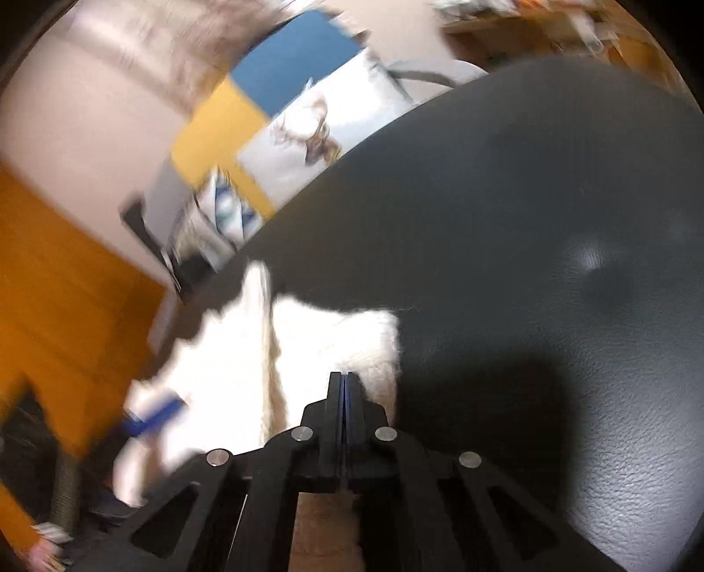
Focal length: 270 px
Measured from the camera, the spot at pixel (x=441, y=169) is 17.4 centimeters away.
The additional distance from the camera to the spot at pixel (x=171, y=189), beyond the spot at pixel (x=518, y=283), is 74.8 centimeters.
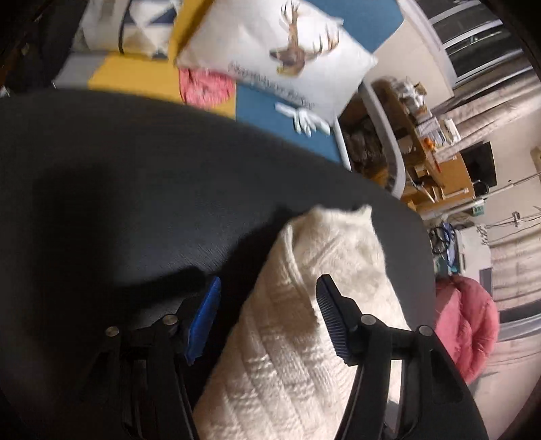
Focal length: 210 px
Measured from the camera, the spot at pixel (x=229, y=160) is 16.5 centimeters away.
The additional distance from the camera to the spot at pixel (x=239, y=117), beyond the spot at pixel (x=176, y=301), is 32.9 centimeters.
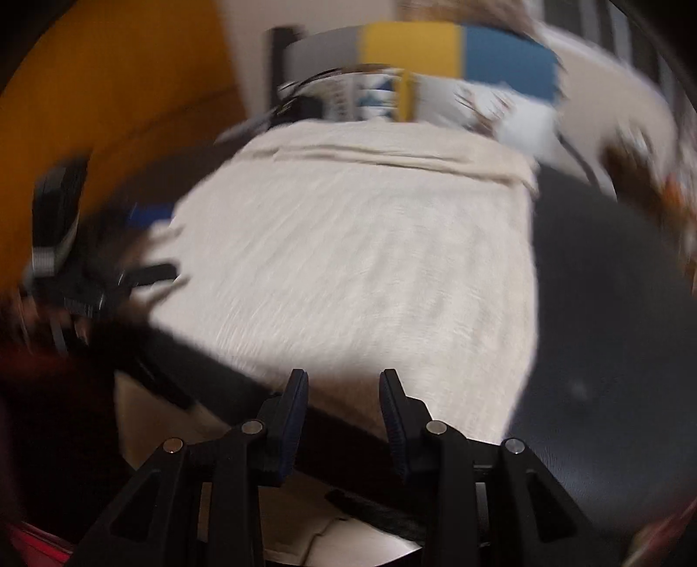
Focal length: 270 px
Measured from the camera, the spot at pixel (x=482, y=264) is 18.3 centimeters away.
